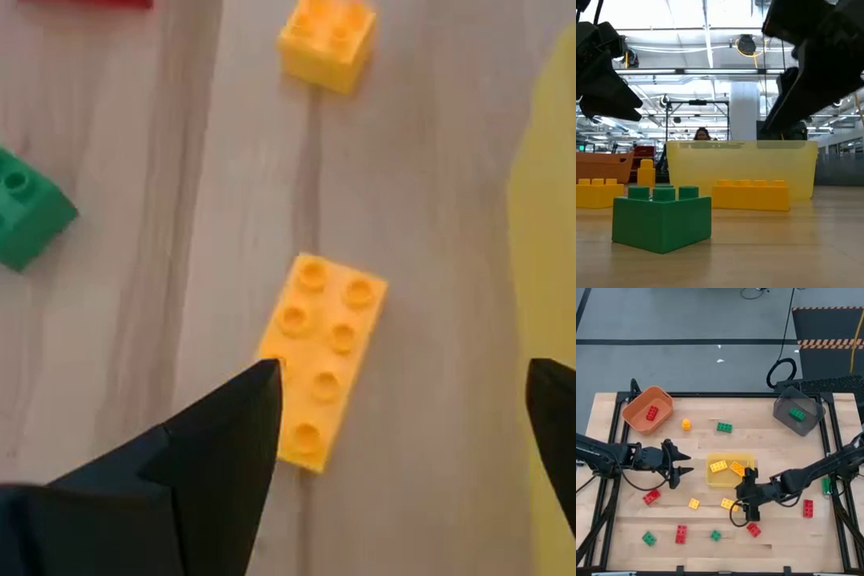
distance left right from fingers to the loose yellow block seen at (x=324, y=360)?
Left: 1.9 cm.
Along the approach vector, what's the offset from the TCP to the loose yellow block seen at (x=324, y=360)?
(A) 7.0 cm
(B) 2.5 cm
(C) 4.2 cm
(C) 4.2 cm
